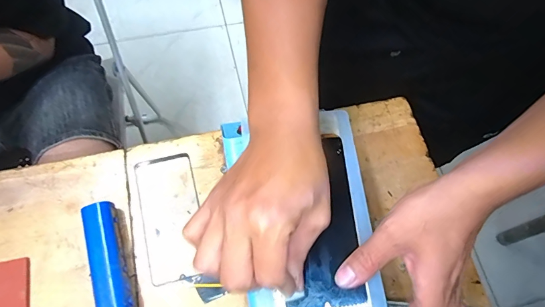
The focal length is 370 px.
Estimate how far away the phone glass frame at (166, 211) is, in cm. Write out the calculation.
Opposite edges: (161, 157), (181, 280)
Actual size ≈ 15.4 cm
Size in pixels = √((181 - 161)² + (280 - 157)²) = 125 px
Distance from the camera = focal length × actual size / size in pixels = 370 × 15.4 / 125 = 45.6 cm
